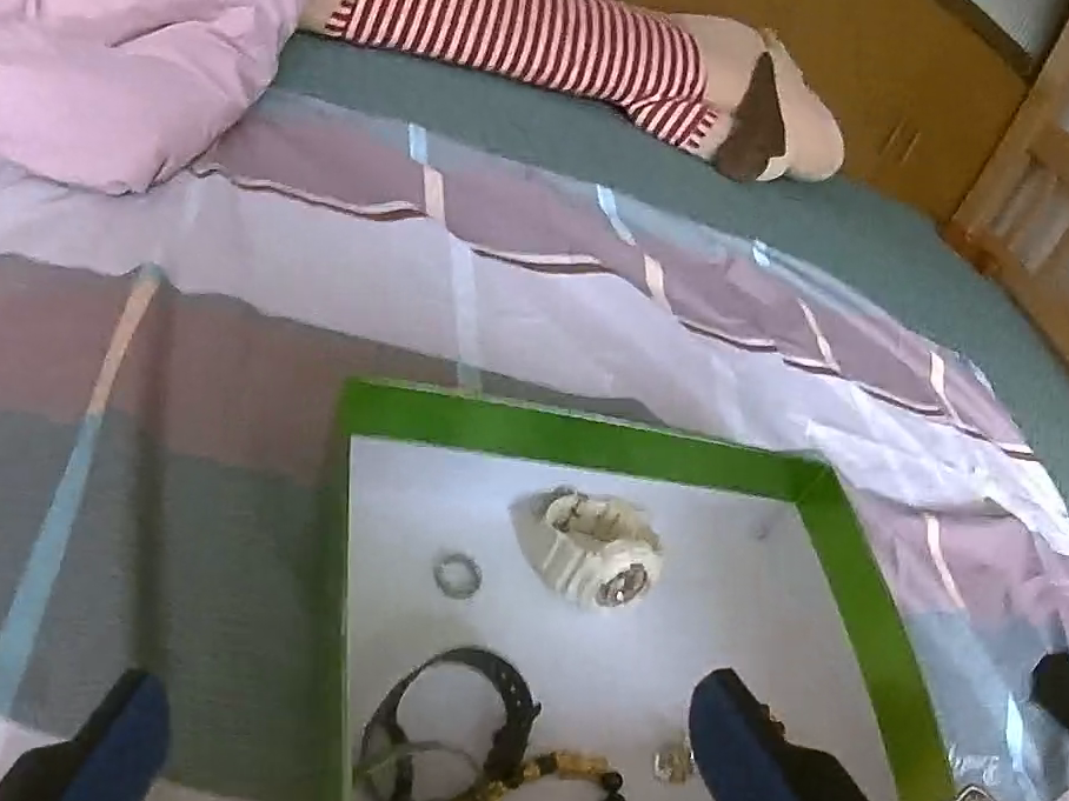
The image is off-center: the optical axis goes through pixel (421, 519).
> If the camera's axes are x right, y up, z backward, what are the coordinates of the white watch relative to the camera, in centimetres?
7.5, -3.0, -32.0
